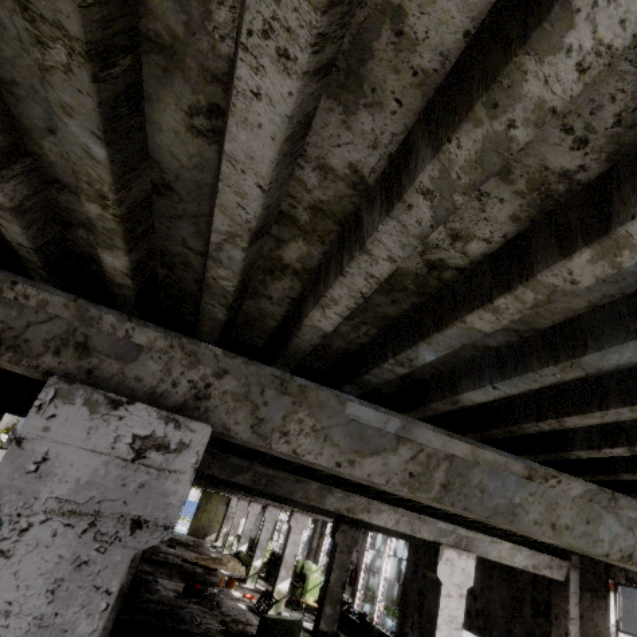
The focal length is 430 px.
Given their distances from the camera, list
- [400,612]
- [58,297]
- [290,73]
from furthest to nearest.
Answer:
[400,612] > [58,297] > [290,73]

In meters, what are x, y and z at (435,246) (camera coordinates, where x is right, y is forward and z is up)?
(0.45, 1.64, 0.28)

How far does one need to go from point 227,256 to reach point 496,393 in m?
1.61

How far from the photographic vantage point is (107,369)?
2.34m

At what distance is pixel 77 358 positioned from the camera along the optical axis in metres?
2.31

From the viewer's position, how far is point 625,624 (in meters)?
17.2

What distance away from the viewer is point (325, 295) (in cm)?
188

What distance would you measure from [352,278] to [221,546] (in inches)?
1599

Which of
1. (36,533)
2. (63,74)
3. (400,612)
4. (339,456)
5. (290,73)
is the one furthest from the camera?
(400,612)

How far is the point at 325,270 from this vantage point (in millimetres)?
1896

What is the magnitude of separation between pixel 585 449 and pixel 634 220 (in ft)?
7.44

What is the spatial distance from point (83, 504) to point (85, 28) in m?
1.92

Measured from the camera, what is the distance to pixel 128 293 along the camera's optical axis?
2511mm

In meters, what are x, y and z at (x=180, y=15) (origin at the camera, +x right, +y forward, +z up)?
(-0.35, 1.10, 0.78)

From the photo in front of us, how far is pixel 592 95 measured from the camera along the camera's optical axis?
0.98 m

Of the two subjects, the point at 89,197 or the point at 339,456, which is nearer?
the point at 89,197

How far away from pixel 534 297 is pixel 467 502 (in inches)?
69.4

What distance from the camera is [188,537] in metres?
38.0

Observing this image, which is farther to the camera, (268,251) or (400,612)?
(400,612)

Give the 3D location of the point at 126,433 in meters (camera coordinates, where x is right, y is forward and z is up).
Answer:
(-0.95, 2.19, -0.57)

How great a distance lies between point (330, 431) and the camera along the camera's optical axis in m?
2.55

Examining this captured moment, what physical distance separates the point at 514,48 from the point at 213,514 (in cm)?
4476

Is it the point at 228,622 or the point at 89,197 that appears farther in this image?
the point at 228,622
